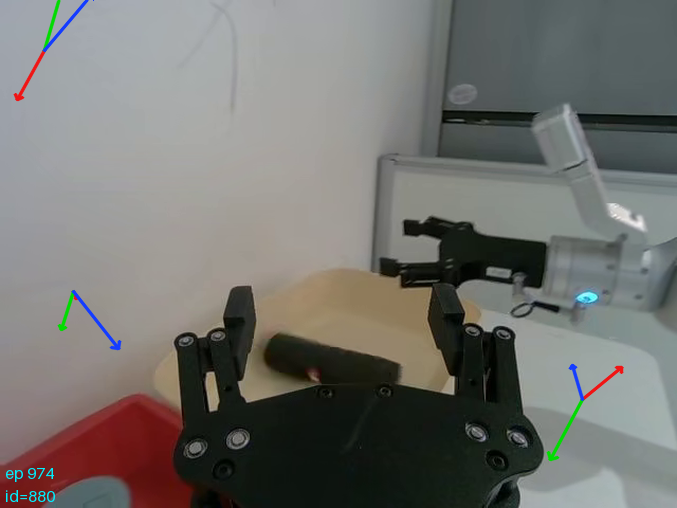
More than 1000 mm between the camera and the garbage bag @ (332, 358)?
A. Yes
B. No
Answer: B
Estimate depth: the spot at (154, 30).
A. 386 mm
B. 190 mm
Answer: A
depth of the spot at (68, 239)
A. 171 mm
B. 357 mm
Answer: B
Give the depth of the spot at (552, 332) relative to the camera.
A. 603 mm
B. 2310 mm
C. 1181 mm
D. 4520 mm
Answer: A
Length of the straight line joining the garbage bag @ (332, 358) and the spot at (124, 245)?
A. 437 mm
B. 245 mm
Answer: B
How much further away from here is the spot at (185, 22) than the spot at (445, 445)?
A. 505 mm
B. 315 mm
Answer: B
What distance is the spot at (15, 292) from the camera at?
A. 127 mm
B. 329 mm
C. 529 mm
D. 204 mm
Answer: B
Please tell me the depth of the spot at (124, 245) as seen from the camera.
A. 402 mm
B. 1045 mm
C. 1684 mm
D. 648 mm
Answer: A
